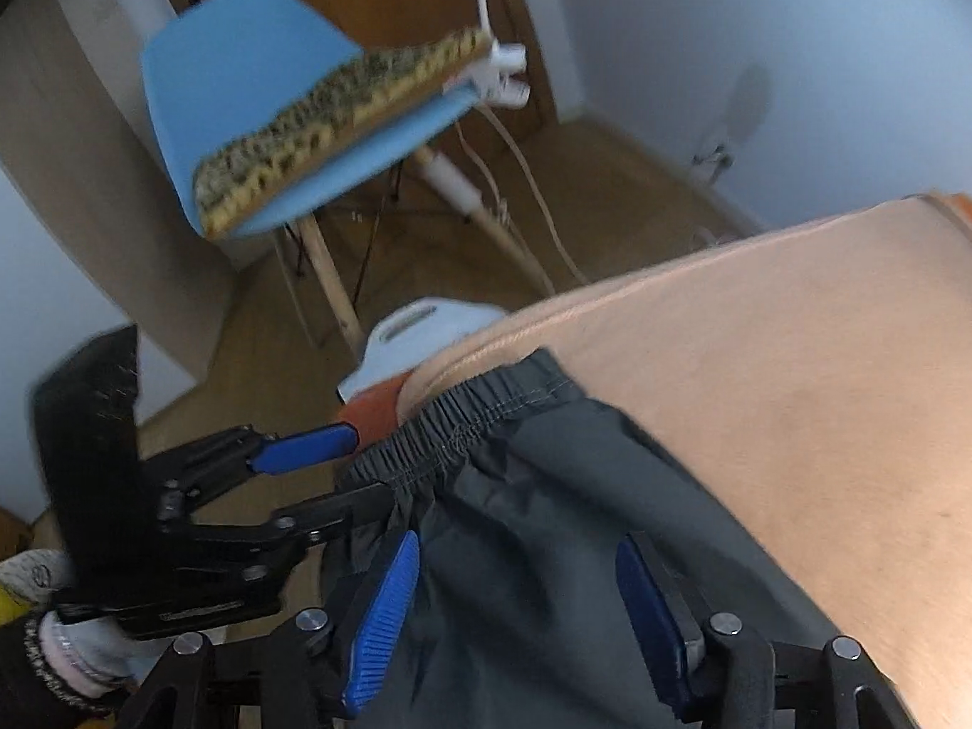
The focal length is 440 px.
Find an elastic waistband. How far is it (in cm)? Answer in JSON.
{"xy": [442, 432], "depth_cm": 19.1}
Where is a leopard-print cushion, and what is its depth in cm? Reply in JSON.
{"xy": [379, 85], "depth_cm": 35.9}
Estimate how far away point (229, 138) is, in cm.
47.4
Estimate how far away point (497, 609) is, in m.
0.145
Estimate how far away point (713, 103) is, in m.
0.573
